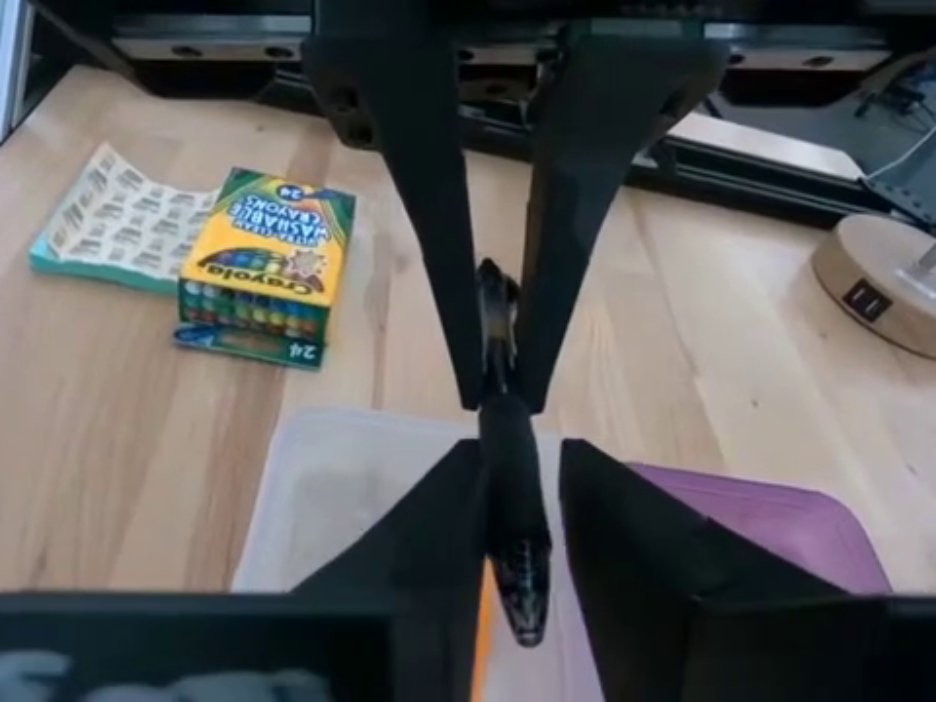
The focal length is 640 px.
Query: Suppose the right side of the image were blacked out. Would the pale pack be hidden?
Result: no
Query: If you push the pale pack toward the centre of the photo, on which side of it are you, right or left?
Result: left
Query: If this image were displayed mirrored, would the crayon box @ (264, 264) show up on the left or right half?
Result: right
